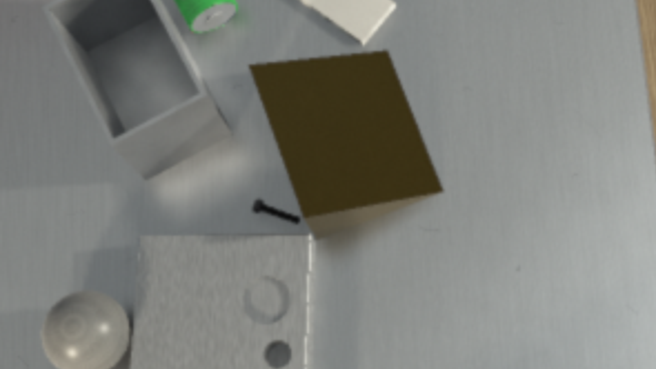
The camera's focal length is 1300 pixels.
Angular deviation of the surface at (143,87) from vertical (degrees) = 90
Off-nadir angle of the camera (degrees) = 17
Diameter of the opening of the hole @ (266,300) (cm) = 3
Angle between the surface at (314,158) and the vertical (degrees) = 56
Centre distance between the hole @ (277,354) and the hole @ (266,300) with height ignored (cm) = 3
